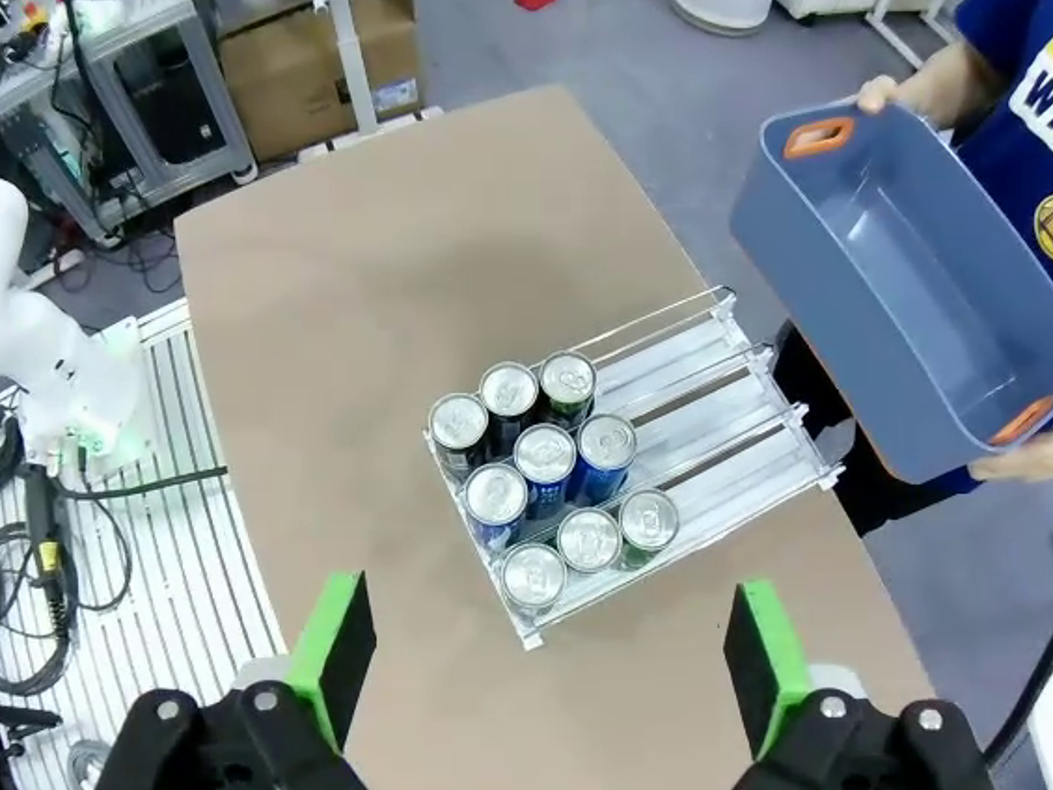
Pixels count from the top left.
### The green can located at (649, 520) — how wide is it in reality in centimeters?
Best guess: 4.6 cm.

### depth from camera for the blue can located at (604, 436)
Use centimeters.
Around 55.8 cm.

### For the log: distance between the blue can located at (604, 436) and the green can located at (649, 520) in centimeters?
Roughly 8.0 cm.

